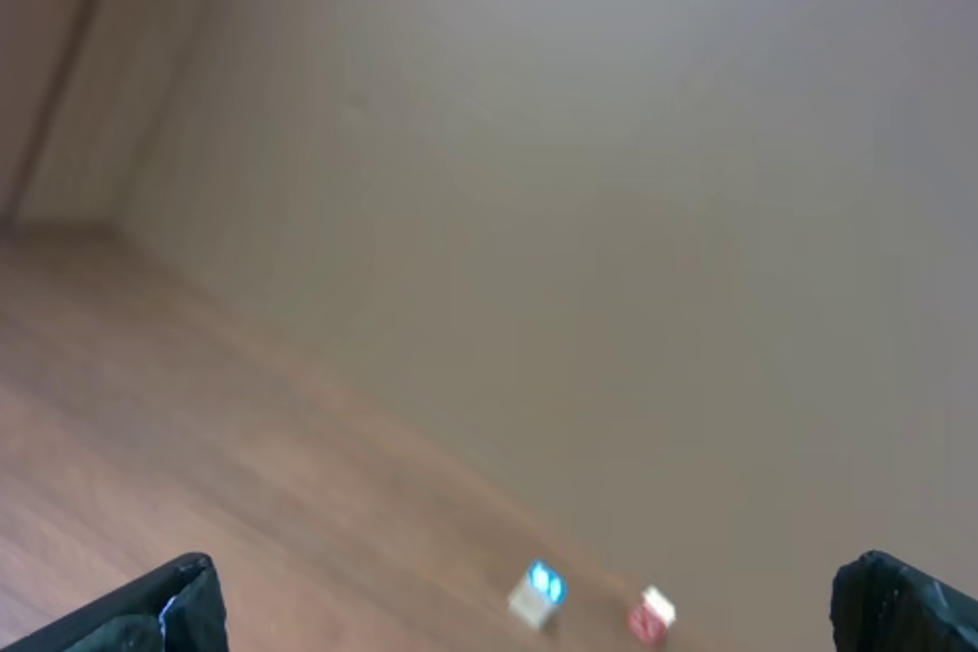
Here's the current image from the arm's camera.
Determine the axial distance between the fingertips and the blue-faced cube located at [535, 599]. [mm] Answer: 302 millimeters
